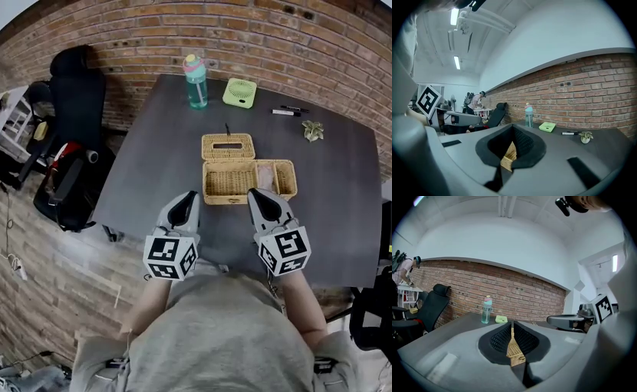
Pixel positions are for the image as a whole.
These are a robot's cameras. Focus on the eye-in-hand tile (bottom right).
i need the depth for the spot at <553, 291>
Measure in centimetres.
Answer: 97.1 cm
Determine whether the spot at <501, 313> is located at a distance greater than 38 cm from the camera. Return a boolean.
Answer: True
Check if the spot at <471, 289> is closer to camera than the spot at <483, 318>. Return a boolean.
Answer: False
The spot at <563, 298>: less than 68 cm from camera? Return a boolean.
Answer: False
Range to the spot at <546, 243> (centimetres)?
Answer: 85.1 cm
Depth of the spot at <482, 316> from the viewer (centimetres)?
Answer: 50.0 cm
